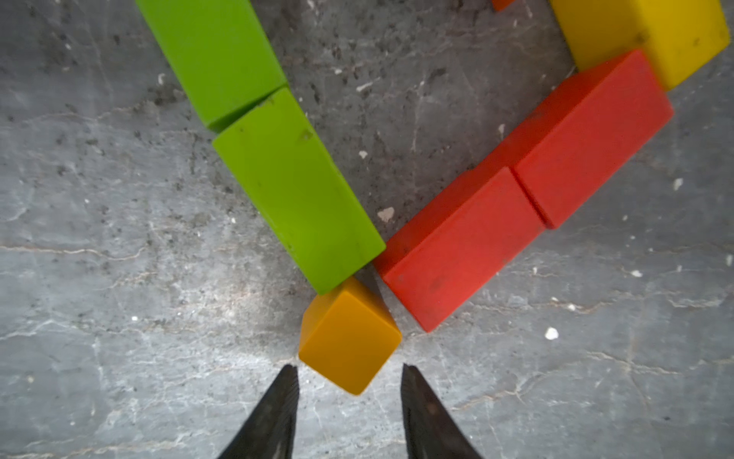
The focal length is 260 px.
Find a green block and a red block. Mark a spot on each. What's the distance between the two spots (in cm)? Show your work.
Green block: at (273, 153), depth ≈ 8.3 cm
Red block: at (480, 222), depth ≈ 9.4 cm
Gap in the image plane ≈ 7.5 cm
Depth gap = 9.4 - 8.3 = 1.1 cm
Distance = √(gap in the image plane² + depth gap²) = √(7.5² + 1.1²) = 7.6 cm
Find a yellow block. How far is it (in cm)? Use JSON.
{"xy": [613, 18], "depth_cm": 9.7}
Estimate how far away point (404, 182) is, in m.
0.12
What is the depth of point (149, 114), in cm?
10.3
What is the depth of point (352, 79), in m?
0.11
